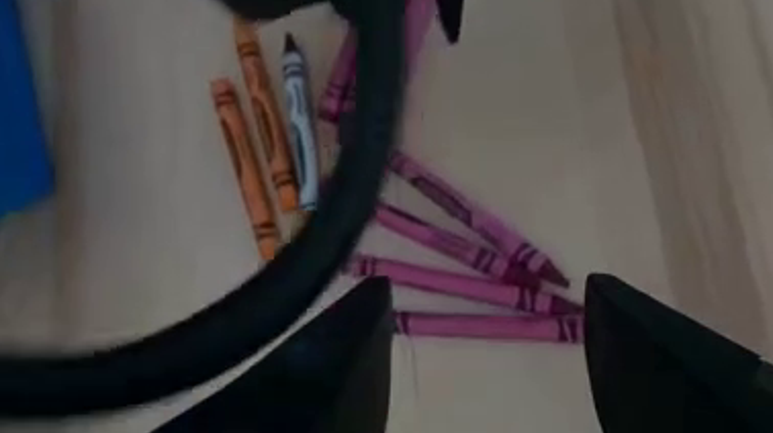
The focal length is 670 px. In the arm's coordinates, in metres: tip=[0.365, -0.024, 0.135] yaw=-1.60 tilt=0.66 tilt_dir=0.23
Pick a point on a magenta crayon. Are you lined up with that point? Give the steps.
Magenta crayon: pixel (436, 280)
Spot straight below the gripper: (531, 341)
Error right in the picture ≈ -0.034 m
Error up in the picture ≈ 0.022 m
Picture right, in the arm's axes = (cos(yaw), sin(yaw)) = (cos(-1.60), sin(-1.60)) = (-0.029, -1.000)
Picture up, in the arm's axes = (-sin(yaw), cos(yaw)) = (1.000, -0.029)
Move = error right · picture right + error up · picture up = -0.034 · (-0.029, -1.000) + 0.022 · (1.000, -0.029) = (0.023, 0.033) m
Goal = tip + move = (0.365, -0.024) + (0.023, 0.033) = (0.388, 0.009) m
Length of the move = √(0.023² + 0.033²) = 0.040 m
Lined up (within 0.02 m)? 0.040 ≥ 0.02, so no
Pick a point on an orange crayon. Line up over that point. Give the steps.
Orange crayon: pixel (223, 90)
Spot straight below the gripper: (531, 341)
Error right in the picture ≈ -0.124 m
Error up in the picture ≈ 0.103 m
Picture right, in the arm's axes = (cos(yaw), sin(yaw)) = (cos(-1.60), sin(-1.60)) = (-0.029, -1.000)
Picture up, in the arm's axes = (-sin(yaw), cos(yaw)) = (1.000, -0.029)
Move = error right · picture right + error up · picture up = -0.124 · (-0.029, -1.000) + 0.103 · (1.000, -0.029) = (0.107, 0.121) m
Goal = tip + move = (0.365, -0.024) + (0.107, 0.121) = (0.472, 0.097) m
Length of the move = √(0.107² + 0.121²) = 0.162 m
Lined up before the move (within 0.02 m)? 0.162 ≥ 0.02, so no
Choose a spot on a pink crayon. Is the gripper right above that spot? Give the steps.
Pink crayon: pixel (459, 207)
Spot straight below the gripper: (531, 341)
Error right in the picture ≈ -0.025 m
Error up in the picture ≈ 0.049 m
Picture right, in the arm's axes = (cos(yaw), sin(yaw)) = (cos(-1.60), sin(-1.60)) = (-0.029, -1.000)
Picture up, in the arm's axes = (-sin(yaw), cos(yaw)) = (1.000, -0.029)
Move = error right · picture right + error up · picture up = -0.025 · (-0.029, -1.000) + 0.049 · (1.000, -0.029) = (0.050, 0.024) m
Goal = tip + move = (0.365, -0.024) + (0.050, 0.024) = (0.415, 0.000) m
Length of the move = √(0.050² + 0.024²) = 0.055 m
Lined up (within 0.02 m)? 0.055 ≥ 0.02, so no
